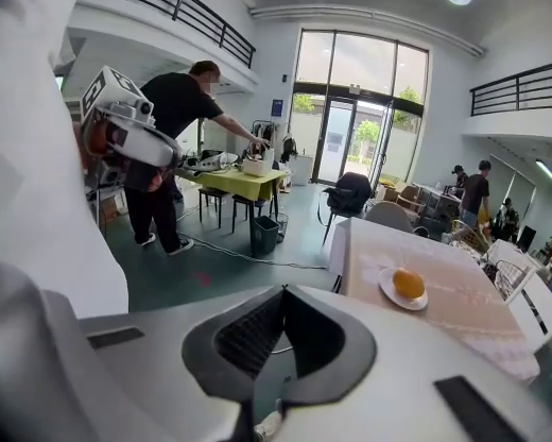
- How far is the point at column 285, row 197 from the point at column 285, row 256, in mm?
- I get 1835 millimetres.
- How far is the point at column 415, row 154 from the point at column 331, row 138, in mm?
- I get 2261 millimetres.
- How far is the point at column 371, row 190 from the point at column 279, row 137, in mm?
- I get 3016 millimetres.
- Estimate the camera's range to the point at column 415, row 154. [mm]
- About 2989 millimetres from the camera.
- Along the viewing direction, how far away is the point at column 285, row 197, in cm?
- 324.8 centimetres or so.
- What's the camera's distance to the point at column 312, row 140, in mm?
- Approximately 3955 millimetres.
